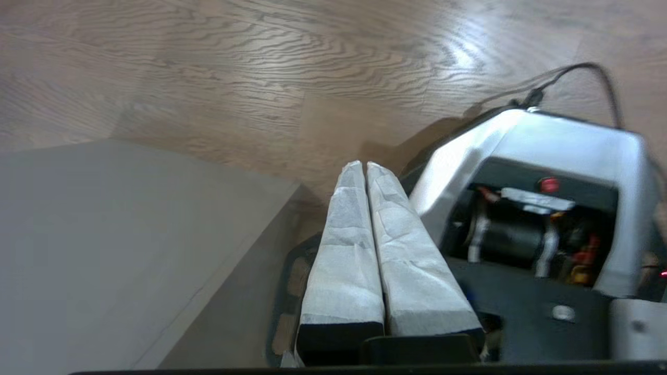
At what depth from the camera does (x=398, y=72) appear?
867mm

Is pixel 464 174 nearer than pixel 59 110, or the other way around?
pixel 464 174

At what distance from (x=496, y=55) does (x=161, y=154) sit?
3.011 feet

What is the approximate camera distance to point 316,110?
2.989ft

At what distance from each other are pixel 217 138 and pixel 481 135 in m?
0.688

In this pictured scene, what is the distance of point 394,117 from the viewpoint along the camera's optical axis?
898 millimetres

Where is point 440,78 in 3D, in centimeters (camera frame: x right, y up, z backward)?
(26.7, 28.5, -86.1)

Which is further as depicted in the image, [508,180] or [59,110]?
[59,110]

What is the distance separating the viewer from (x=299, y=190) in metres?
0.969

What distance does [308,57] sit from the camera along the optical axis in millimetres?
878

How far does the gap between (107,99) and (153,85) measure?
151 mm

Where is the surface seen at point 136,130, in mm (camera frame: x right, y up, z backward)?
(-573, 176, -977)

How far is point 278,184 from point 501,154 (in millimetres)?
550

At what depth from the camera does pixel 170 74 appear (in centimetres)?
92.5

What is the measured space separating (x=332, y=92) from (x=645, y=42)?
2.464 ft

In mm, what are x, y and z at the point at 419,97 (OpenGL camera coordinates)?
(219, 243, -878)

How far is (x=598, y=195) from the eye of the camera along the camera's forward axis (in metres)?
0.654

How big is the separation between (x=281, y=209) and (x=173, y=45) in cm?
54.8

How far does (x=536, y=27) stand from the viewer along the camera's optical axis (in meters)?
0.812

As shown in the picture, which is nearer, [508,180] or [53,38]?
[508,180]

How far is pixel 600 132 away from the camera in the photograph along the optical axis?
0.618 metres
